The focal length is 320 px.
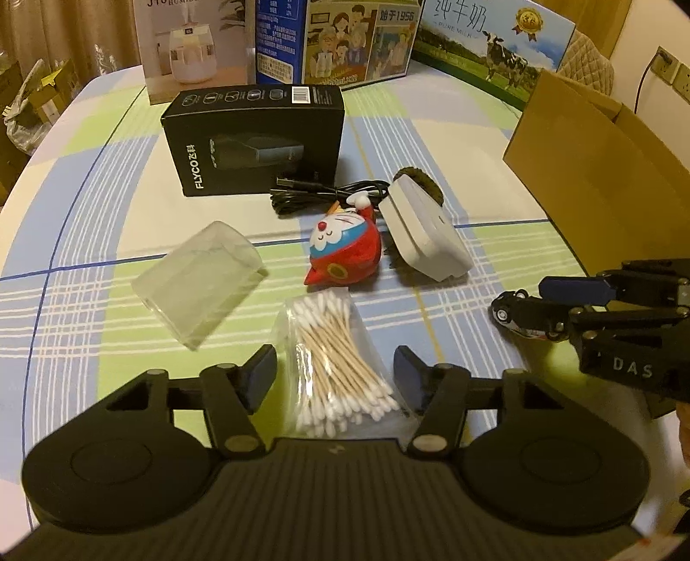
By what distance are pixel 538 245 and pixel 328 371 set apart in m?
0.228

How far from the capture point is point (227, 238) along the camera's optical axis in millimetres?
193

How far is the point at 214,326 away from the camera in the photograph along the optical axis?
18.6cm

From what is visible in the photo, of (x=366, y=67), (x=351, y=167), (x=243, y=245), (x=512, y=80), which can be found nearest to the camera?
(x=243, y=245)

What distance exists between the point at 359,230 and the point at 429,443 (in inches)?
5.49

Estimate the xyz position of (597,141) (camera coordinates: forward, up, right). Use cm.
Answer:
(19.4, 11.6, 22.8)

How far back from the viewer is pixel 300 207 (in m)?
0.239

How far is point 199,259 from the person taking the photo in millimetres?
184

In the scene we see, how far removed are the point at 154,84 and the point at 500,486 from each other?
0.454m

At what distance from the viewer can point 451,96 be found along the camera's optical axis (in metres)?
0.412

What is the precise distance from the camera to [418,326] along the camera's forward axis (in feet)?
0.659

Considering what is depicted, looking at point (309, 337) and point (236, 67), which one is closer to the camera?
point (309, 337)

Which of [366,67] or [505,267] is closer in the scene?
[505,267]

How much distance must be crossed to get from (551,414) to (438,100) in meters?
0.445

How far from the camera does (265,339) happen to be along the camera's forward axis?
0.609ft

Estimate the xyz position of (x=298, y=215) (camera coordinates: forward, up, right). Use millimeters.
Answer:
(242, 45, -29)

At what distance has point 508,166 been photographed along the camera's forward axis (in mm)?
324

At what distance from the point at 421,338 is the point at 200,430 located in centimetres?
14.2

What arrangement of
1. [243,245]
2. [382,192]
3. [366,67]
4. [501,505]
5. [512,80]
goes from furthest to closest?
[512,80]
[366,67]
[382,192]
[243,245]
[501,505]

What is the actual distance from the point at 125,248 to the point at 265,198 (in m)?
0.120

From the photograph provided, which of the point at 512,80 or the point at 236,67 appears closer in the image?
the point at 236,67

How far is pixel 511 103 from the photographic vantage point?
1.440 feet

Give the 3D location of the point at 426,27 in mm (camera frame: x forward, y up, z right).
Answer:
(432, 437, 159)
